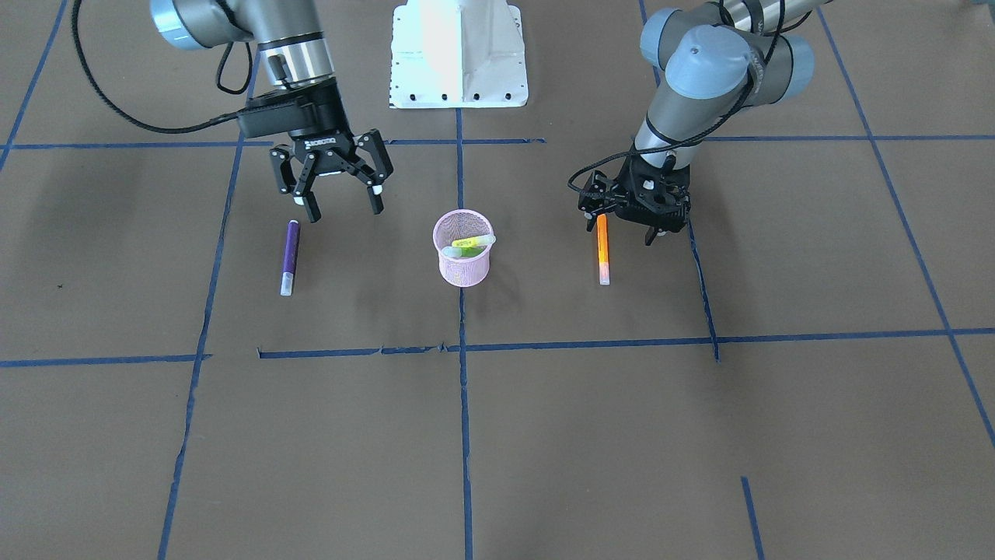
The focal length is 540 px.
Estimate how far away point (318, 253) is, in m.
0.889
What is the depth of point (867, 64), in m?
1.125
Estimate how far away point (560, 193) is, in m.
0.957
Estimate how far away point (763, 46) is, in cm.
59.6
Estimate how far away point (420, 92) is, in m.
1.017
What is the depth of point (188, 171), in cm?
94.7
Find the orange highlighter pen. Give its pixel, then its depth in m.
(602, 219), 0.930 m
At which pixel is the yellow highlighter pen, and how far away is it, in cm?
(471, 242), 83.4 cm
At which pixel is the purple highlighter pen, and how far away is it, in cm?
(291, 247), 88.2 cm
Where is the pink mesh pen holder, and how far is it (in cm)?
(453, 225), 85.9 cm
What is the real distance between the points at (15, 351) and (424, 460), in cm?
63.4
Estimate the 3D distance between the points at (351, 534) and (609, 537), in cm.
34.8
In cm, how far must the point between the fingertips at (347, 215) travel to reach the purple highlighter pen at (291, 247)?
21.7
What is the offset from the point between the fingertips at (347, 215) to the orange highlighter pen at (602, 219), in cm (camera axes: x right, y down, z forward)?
38.0, -2.0, 21.2
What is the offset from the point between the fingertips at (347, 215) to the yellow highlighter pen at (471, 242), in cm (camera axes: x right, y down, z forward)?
15.9, 2.6, 11.6
